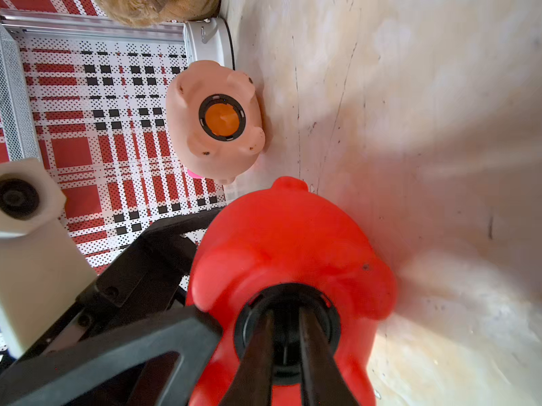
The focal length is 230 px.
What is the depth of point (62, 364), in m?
0.077
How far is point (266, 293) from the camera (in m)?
0.084
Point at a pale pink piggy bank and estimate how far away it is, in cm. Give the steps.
Pixel: (213, 107)
Endpoints: (168, 130), (260, 113)
Span in the image = sqrt((260 - 168)^2 + (130 - 113)^2) = 94 px
Actual span: about 9.3 cm
Depth = focal length * actual span / span in the image = 230 * 9.3 / 94 = 22.8 cm
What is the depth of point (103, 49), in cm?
61.4
